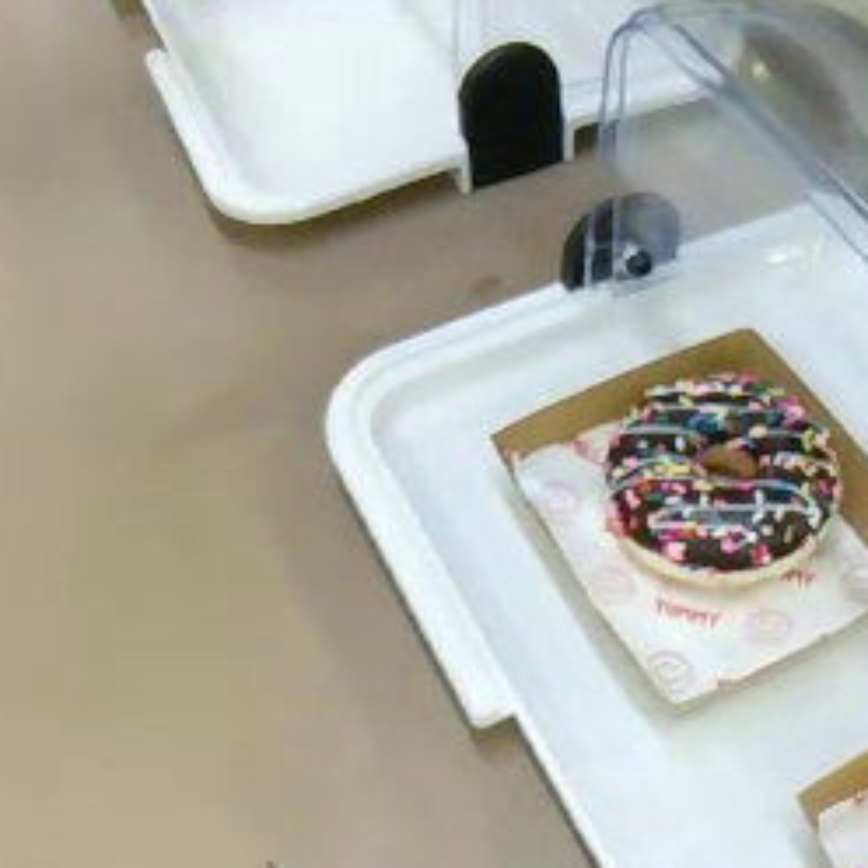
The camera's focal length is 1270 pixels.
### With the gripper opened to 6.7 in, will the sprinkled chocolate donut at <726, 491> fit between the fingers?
Yes

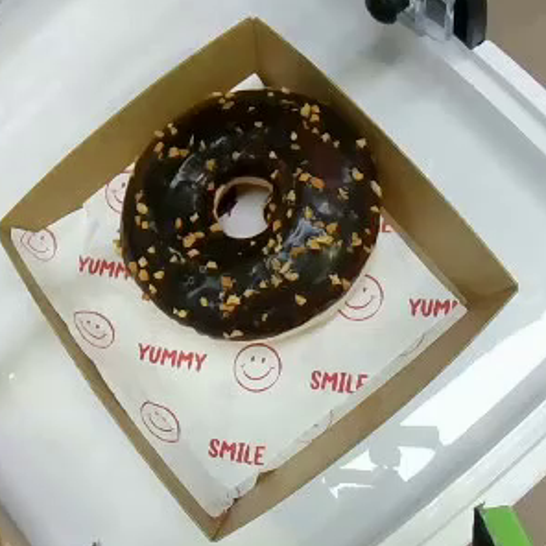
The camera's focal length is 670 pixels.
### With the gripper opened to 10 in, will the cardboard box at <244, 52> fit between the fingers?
Yes

